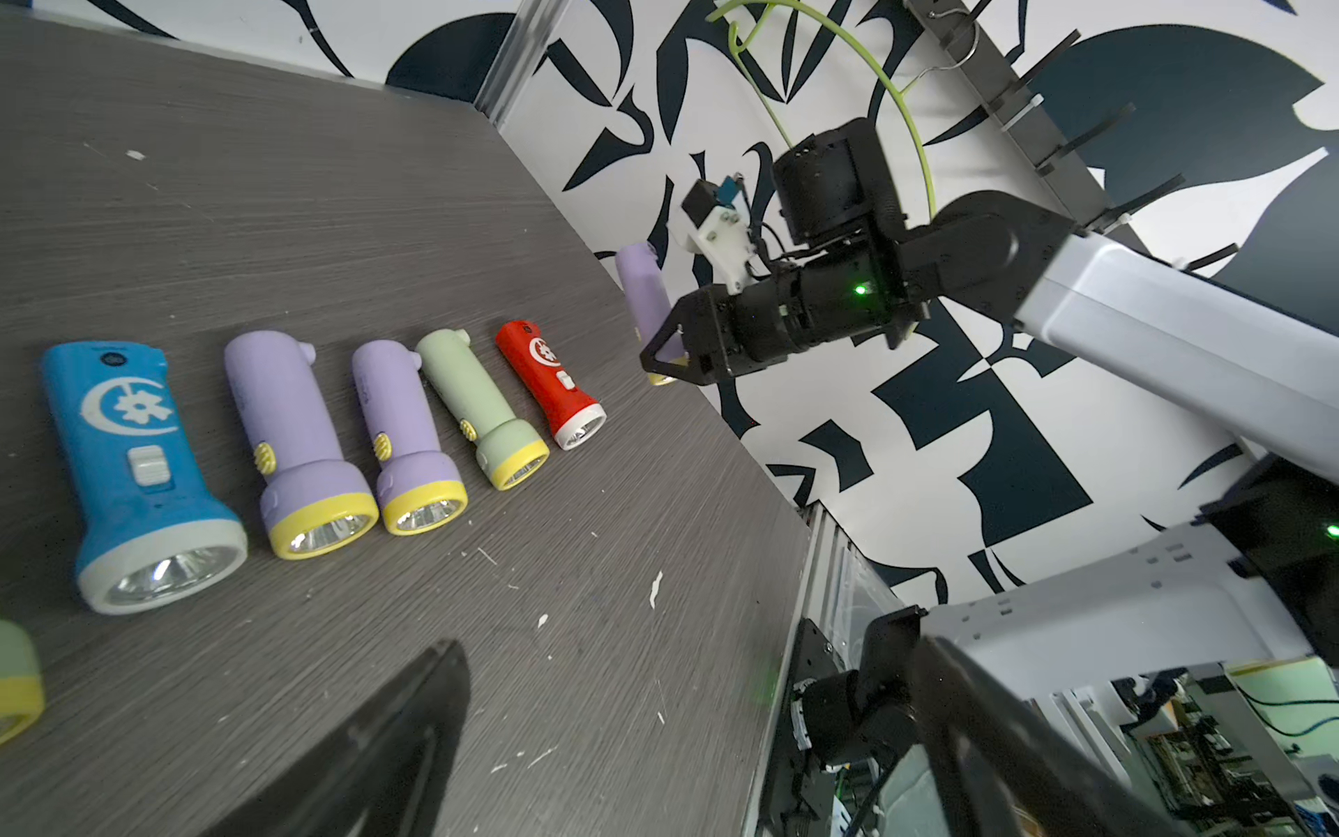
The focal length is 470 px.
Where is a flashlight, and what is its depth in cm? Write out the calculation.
Location: (318, 507)
Opposite edges: (264, 330), (331, 550)
Span in the image = sqrt((331 - 264)^2 + (550 - 330)^2) = 230 px
Physical span: about 12.2 cm
Distance from the camera = focal length * physical span / span in the image = 470 * 12.2 / 230 = 24.9 cm
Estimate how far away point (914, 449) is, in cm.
64.2
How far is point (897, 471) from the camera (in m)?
0.662
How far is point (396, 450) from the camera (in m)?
0.284
